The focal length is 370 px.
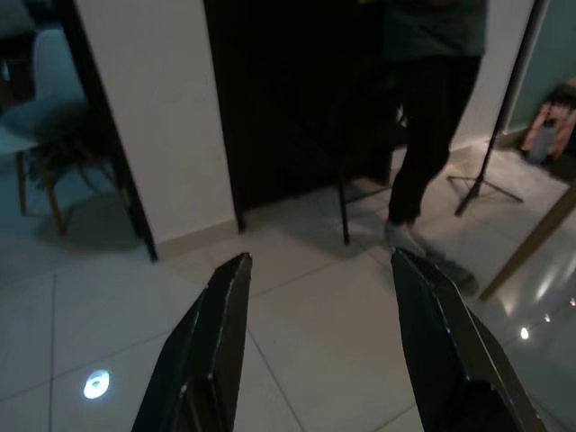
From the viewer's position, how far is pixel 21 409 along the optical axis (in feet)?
2.954

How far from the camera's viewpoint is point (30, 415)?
88.9cm

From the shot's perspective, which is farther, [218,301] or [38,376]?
[38,376]

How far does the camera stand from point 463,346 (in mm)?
71

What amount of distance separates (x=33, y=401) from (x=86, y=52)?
2.849 feet

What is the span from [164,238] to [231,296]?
1.250 metres

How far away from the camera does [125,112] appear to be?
101.9 cm

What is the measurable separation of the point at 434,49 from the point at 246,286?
3.490 ft

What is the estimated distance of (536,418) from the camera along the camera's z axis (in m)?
0.062

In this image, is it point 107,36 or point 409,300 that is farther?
point 107,36

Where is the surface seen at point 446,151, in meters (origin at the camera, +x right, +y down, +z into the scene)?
(0.472, -0.190, 1.112)

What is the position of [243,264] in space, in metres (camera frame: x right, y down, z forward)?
(-0.013, 0.014, 0.106)

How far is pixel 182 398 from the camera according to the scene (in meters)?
0.064

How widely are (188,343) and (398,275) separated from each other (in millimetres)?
60

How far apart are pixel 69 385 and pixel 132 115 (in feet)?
2.375

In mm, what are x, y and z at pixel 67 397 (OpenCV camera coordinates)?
(-549, 450, 918)

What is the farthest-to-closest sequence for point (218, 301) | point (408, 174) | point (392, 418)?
point (408, 174)
point (392, 418)
point (218, 301)

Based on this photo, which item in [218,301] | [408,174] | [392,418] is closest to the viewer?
[218,301]

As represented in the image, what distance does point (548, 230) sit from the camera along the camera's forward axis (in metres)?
0.967

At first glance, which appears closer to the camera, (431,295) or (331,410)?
(431,295)

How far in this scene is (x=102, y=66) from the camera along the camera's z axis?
945 mm

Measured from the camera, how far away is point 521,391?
0.066 m

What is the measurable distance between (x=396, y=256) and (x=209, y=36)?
106.2 centimetres
